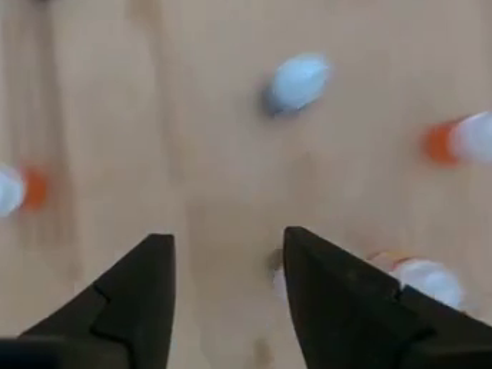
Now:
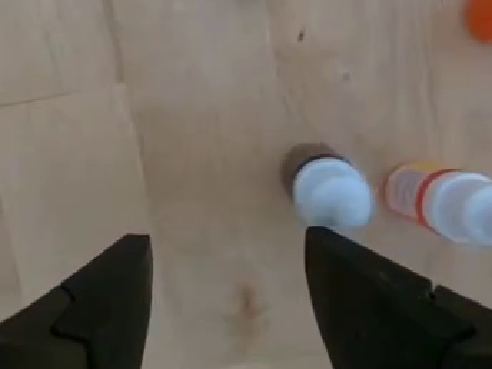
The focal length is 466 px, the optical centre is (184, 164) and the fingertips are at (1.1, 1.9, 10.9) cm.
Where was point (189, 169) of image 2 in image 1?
[223, 247]
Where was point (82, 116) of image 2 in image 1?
[147, 205]
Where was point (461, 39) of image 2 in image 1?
[420, 164]
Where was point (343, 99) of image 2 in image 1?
[339, 202]
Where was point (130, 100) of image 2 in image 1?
[183, 195]
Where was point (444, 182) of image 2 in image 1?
[408, 265]
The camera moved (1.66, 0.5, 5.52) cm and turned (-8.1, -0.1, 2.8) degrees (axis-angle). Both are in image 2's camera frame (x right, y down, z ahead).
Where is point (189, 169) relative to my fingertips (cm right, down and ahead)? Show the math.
Match in image 1: (223, 247)
Lens distortion: small
Corrected for the turn = (223, 247) rotated by (8.1, 0.1, -2.8) degrees = (226, 178)
Shift in x = 226 - 189 = 37 px
Pixels from centre = 226 - 184 = 42 px
Depth = (focal length × move right - pixels from centre × move ahead) / shift = (466 × 1.66 - 42 × 5.52) / 37 = (773.56 - 231.84) / 37 = 541.72 / 37 = 14.6 cm
Right of the camera = (x - centre x) × depth / focal length = (189 - 184) × 14.6 / 466 = 0.2 cm
Down from the camera = (y - centre y) × depth / focal length = (169 - 164) × 14.6 / 466 = 0.2 cm
From the fingertips = (right, down, depth) - fingertips = (0.2, 0.2, 14.6) - (1.1, 1.9, 10.9) = (-0.9, -1.7, 3.7) cm
Would closing now pinch that exact spot? no
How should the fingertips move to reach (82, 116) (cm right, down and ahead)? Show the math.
Match in image 1: (147, 205)
Lens distortion: small
Corrected for the turn = (147, 205) rotated by (8.1, 0.1, -2.8) degrees = (148, 141)
Shift in x = 148 - 82 = 66 px
Pixels from centre = 148 - 184 = -36 px
Depth = (focal length × move right - pixels from centre × move ahead) / shift = (466 × 1.66 - (-36) × 5.52) / 66 = (773.56 - (-198.72)) / 66 = 972.28 / 66 = 14.7 cm
Right of the camera = (x - centre x) × depth / focal length = (82 - 184) × 14.7 / 466 = -3.2 cm
Down from the camera = (y - centre y) × depth / focal length = (116 - 164) × 14.7 / 466 = -1.5 cm
From the fingertips = (right, down, depth) - fingertips = (-3.2, -1.5, 14.7) - (1.1, 1.9, 10.9) = (-4.3, -3.4, 3.8) cm
Would closing now pinch that exact spot? no
